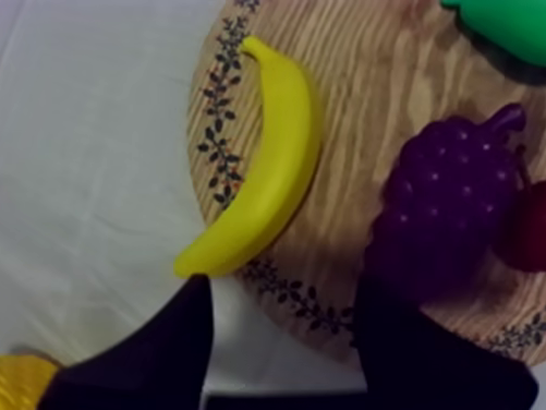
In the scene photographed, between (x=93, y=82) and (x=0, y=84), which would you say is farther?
(x=0, y=84)

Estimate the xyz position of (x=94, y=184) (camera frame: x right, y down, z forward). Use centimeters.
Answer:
(-14.8, -1.7, 32.7)

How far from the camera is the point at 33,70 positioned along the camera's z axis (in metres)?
0.358

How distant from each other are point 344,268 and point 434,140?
0.320ft

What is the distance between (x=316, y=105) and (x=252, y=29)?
0.253 feet

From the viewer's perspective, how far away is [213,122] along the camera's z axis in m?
0.276

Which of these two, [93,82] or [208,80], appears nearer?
[208,80]

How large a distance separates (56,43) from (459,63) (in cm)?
35.4

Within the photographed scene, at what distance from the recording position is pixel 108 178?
0.322 m

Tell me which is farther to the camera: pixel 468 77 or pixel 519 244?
pixel 468 77

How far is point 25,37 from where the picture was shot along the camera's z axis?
0.365m

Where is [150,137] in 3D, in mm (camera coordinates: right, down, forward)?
(-93, -51, 309)

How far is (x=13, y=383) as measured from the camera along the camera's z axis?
26.4 centimetres

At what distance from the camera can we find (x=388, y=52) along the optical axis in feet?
0.828

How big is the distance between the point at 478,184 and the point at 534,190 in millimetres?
38

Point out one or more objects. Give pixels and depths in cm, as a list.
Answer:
- wooden board (403,86): 24.9 cm

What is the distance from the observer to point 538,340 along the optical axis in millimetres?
213

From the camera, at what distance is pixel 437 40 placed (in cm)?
24.2
